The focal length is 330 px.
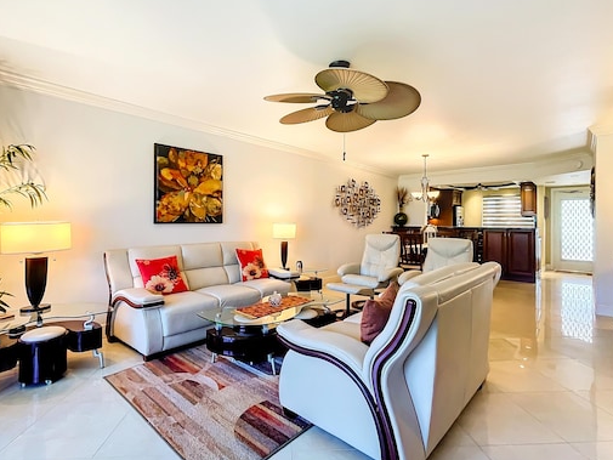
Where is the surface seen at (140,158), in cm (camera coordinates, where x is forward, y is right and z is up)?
(374, -190, 82)

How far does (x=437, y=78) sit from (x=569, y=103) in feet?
5.75

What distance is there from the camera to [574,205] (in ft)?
28.5

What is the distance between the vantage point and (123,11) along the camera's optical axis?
6.42ft

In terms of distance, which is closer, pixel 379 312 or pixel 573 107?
pixel 379 312

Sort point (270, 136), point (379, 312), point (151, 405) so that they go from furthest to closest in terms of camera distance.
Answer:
point (270, 136), point (151, 405), point (379, 312)

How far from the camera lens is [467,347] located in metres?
1.98

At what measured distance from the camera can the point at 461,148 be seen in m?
5.55

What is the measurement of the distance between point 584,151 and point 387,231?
3946 millimetres

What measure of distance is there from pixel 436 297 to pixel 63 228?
9.35 ft

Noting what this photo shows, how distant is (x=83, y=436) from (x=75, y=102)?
2.99 metres

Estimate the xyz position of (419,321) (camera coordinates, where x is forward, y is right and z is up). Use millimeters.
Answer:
(1353, 448, -362)

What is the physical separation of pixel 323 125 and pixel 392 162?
2906mm

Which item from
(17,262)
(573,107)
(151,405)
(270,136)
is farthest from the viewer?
(270,136)

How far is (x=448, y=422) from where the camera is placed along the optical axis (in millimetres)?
1841

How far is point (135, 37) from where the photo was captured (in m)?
2.24

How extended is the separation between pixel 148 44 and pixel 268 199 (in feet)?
10.0

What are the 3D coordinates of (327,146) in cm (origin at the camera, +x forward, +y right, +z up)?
(547, 33, 139)

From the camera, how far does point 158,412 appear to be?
2139 millimetres

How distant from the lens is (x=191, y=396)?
234cm

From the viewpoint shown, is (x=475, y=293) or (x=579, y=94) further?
(x=579, y=94)

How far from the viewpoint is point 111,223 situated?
3.54m

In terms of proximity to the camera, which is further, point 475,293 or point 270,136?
point 270,136
